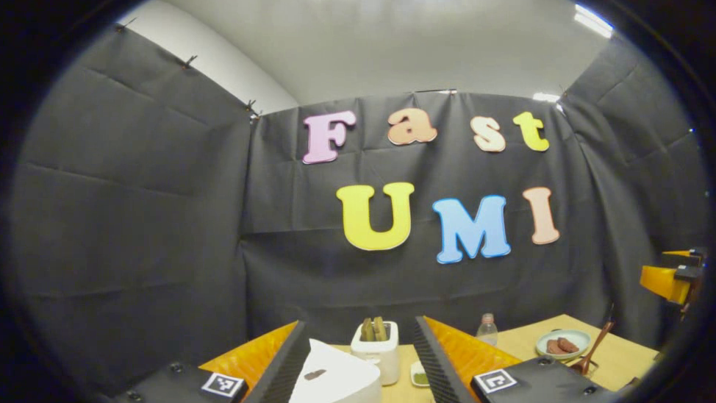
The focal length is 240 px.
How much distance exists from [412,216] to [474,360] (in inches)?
38.25

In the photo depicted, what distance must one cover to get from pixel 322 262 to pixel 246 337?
2.143 feet

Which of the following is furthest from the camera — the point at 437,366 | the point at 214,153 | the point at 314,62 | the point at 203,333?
the point at 314,62

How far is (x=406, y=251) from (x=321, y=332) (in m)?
0.59

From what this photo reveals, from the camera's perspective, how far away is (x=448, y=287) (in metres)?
0.89

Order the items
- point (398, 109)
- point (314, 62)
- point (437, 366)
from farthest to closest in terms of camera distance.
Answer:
point (314, 62) → point (398, 109) → point (437, 366)

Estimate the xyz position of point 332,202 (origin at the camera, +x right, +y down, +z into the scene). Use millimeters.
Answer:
(-123, 5, 1135)

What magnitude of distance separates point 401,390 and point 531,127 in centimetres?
155.1

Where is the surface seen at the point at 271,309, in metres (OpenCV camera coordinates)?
(-0.435, 0.603, 0.999)

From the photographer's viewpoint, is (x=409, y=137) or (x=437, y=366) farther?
(x=409, y=137)

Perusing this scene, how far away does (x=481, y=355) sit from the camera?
0.269 feet

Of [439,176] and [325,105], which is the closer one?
[439,176]

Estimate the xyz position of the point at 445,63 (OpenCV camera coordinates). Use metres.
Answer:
(1.000, -1.843, 2.150)

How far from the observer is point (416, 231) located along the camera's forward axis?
1.00m

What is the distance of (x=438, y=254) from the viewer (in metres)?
0.95

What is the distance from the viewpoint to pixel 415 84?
2.65 meters

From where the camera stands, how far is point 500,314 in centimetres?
77.1

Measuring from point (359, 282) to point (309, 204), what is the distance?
0.50 m

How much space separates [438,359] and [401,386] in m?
0.65

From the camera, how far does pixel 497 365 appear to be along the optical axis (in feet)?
0.23

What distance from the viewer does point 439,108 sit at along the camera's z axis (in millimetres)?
1192

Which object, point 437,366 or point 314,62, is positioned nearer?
point 437,366

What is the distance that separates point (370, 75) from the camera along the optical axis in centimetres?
266.6
